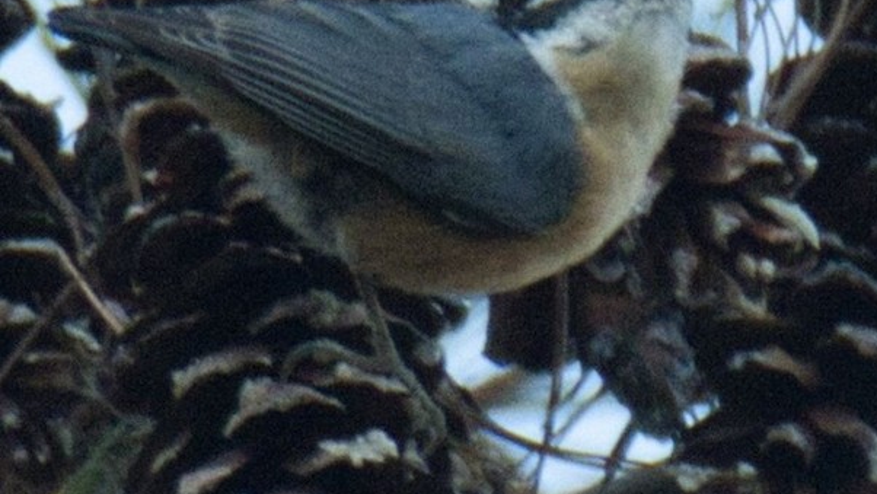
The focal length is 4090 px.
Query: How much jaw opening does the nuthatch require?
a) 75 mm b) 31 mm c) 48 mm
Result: c
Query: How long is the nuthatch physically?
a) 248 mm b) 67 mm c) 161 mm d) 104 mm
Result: d
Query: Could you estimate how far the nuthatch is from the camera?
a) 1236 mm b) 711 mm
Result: b
